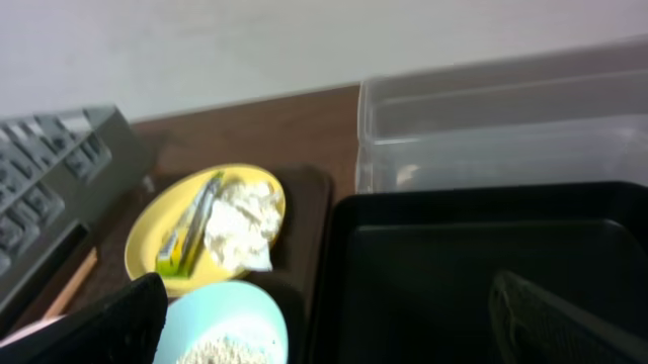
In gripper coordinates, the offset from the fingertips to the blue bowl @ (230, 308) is 78 millimeters left, 145 millimeters down and 137 millimeters forward.
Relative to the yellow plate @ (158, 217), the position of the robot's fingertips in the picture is lower.
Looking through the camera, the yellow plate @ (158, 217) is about 405 millimeters away.
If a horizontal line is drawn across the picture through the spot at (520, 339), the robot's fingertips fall above it.
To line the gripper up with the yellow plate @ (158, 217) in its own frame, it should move 203 millimeters left and 139 millimeters down.
